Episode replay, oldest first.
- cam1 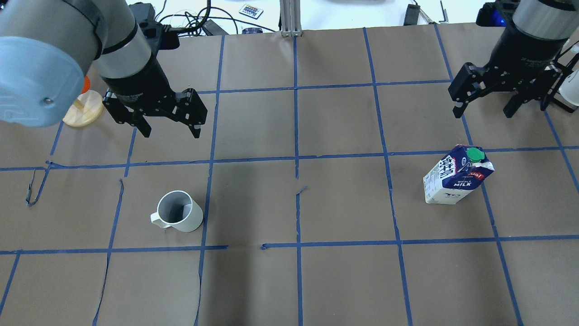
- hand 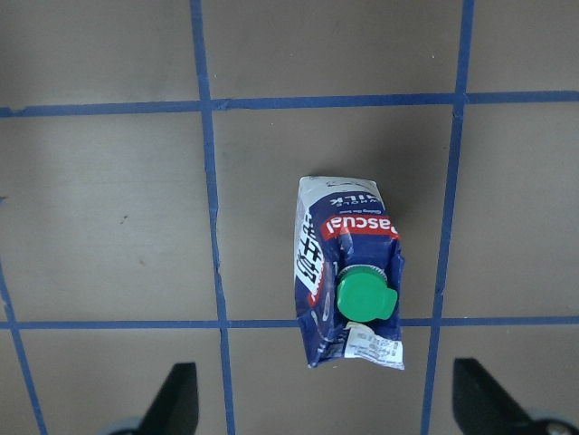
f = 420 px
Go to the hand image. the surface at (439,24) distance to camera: 370 millimeters
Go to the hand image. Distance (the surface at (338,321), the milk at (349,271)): 32 millimeters
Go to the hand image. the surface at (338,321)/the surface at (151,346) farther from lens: the surface at (151,346)
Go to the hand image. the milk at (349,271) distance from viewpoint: 247 millimeters
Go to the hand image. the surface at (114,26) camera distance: 378 millimeters
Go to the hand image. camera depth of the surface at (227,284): 460 millimeters
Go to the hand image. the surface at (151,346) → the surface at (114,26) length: 340 millimeters
